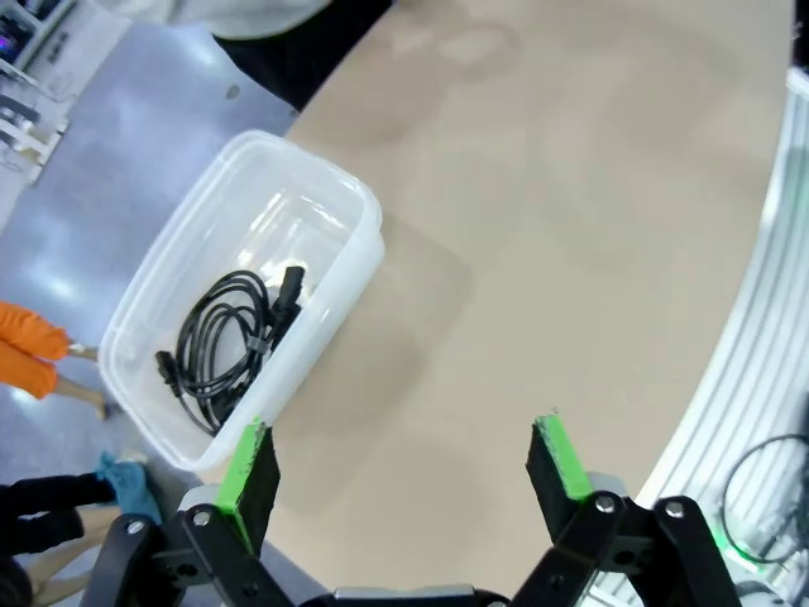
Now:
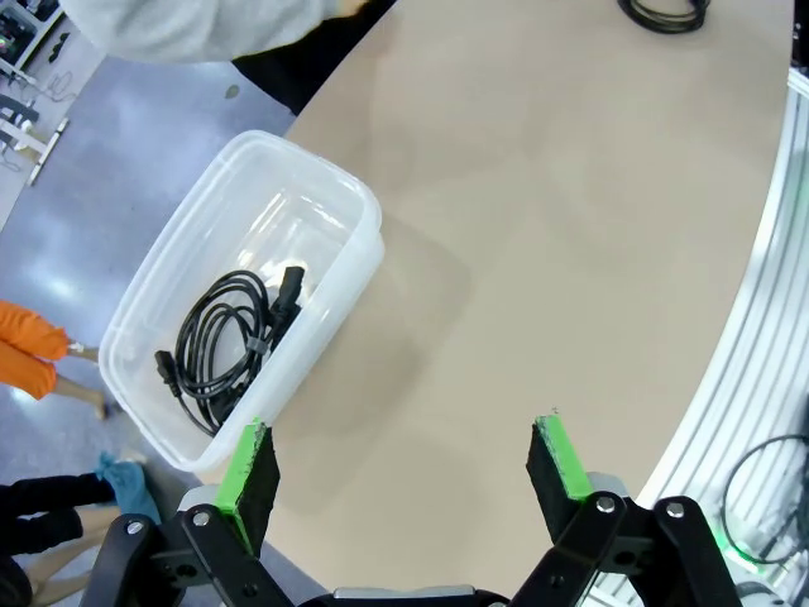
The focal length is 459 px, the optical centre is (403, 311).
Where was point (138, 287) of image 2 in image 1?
[139, 287]
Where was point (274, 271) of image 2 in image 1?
[275, 271]
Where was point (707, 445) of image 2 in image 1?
[706, 445]
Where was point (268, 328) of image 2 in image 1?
[269, 327]
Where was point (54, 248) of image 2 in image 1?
[55, 248]
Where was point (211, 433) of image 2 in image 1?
[212, 432]
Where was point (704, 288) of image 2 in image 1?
[704, 288]
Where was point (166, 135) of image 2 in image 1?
[166, 136]
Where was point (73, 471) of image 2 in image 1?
[74, 470]
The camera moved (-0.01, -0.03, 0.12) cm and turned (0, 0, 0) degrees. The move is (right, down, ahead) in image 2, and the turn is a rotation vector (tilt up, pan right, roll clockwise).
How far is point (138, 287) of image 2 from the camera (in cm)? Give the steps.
Match in image 1: (139, 287)
Lens distortion: too large to triangulate
Depth ≈ 45.7 cm
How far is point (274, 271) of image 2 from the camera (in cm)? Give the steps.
Match in image 1: (275, 271)
Lens distortion: small
Without the rotation = (275, 271) rotated by (0, 0, 0) degrees = (275, 271)
Parallax in x = 275 − 274 = 1 px, too small to triangulate
Depth ≈ 53.4 cm
